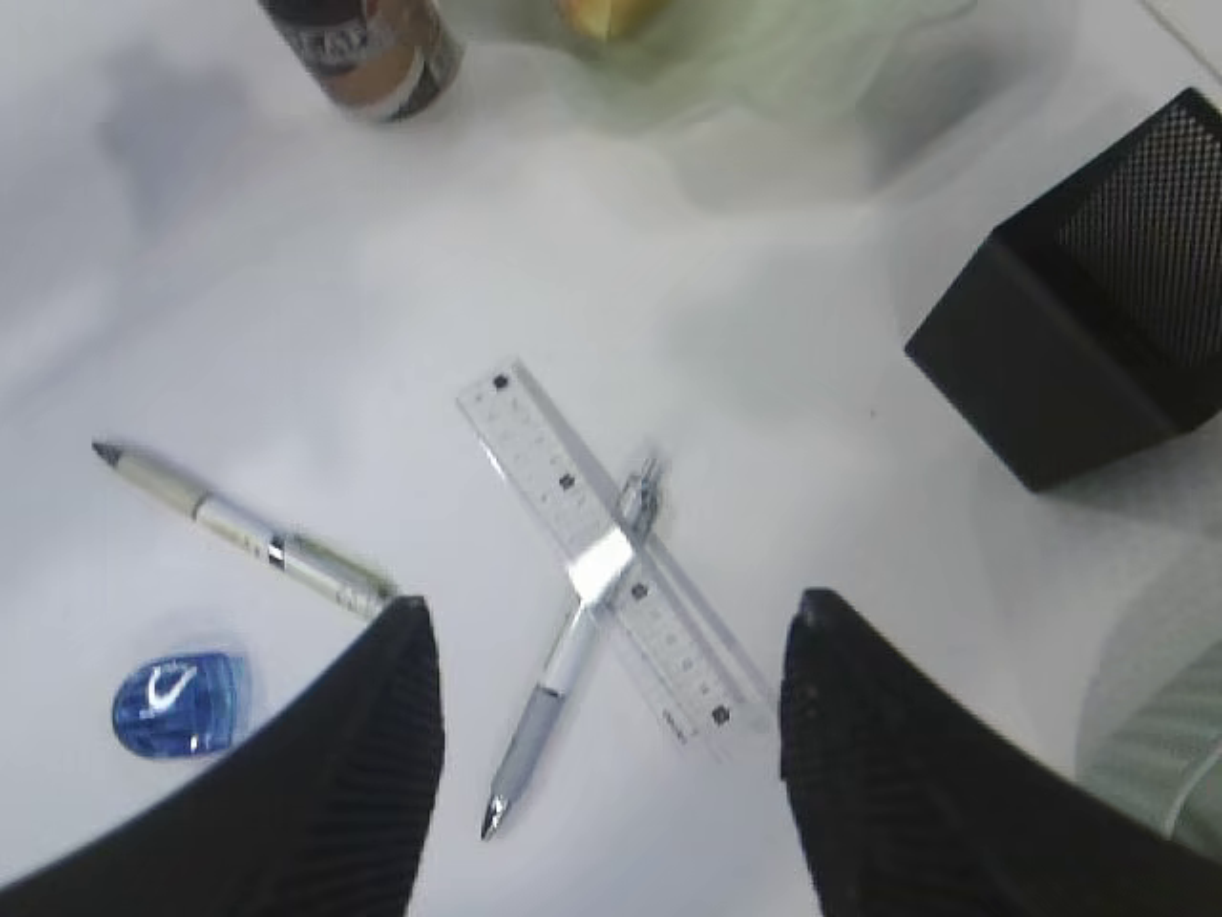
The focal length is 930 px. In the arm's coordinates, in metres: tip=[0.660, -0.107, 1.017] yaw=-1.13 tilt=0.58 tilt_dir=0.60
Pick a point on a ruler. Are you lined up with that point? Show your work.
Ruler: at (611, 564)
Where the gripper would land: (658, 581)
Offset right in the image ~ -0.016 m
Offset up in the image ~ 0.005 m
Image right, in the arm's axes = (cos(yaw), sin(yaw)) = (cos(-1.13), sin(-1.13)) = (0.427, -0.904)
Image up, in the arm's axes = (-sin(yaw), cos(yaw)) = (0.904, 0.427)
Move = offset right * image right + offset up * image up = -0.016 * (0.427, -0.904) + 0.005 * (0.904, 0.427) = (-0.002, 0.017) m
New position = tip + move = (0.660, -0.107) + (-0.002, 0.017) = (0.658, -0.090) m
Distance to move = sqrt((-0.002)**2 + 0.017**2) = 0.017 m
Lined up (within 0.02 m)? 0.017 < 0.02, so yes
